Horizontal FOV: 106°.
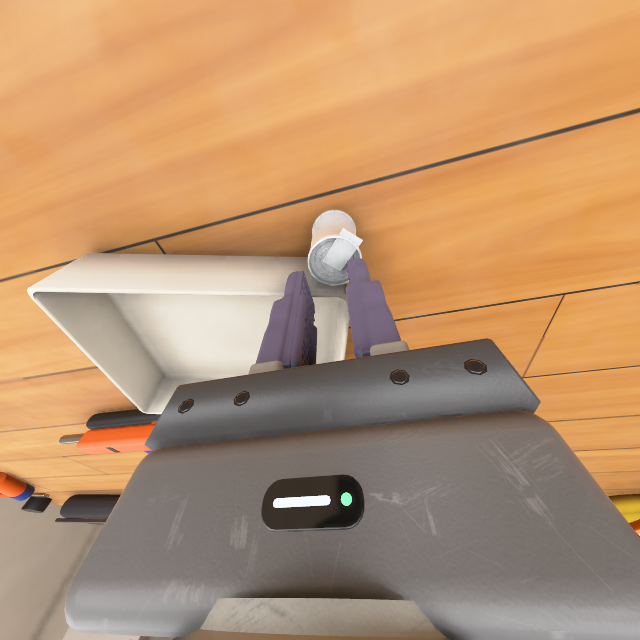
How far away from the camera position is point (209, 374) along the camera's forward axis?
0.987 feet

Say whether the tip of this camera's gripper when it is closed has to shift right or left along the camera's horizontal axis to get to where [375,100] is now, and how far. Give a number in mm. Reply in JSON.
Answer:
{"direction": "right", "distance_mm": 25}

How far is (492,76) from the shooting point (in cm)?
12.7

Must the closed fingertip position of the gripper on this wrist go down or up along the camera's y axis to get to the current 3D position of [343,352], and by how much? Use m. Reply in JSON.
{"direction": "down", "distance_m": 0.049}

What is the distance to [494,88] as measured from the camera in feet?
0.425

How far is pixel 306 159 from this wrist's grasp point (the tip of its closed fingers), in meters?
0.083

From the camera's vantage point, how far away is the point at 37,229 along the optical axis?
19.1cm

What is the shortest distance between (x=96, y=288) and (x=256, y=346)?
14.2 cm

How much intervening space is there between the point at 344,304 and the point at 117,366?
228 millimetres

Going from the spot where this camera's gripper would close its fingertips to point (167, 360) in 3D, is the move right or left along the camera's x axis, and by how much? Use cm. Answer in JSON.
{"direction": "left", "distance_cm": 18.8}

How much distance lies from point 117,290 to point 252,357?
14.7 cm

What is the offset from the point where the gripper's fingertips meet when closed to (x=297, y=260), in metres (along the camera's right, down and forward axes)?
(-0.024, -0.025, 0.038)

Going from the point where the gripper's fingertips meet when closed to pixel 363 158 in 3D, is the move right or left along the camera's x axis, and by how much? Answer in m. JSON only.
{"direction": "right", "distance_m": 0.022}

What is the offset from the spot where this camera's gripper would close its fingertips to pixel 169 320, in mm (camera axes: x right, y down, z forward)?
(-159, 23, 90)

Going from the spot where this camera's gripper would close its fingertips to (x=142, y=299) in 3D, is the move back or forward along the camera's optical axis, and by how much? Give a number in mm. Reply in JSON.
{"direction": "forward", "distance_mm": 73}

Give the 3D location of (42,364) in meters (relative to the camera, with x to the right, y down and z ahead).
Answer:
(-0.364, 0.058, 0.312)

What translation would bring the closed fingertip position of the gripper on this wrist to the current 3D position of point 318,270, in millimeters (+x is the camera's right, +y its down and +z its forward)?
(-7, -10, 3)

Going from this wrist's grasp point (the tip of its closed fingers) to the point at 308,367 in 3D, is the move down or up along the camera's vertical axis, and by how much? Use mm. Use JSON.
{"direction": "down", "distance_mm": 36}

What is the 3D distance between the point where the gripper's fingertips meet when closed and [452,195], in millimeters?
107

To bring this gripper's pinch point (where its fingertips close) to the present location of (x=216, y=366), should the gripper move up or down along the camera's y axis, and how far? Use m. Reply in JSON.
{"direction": "down", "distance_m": 0.079}
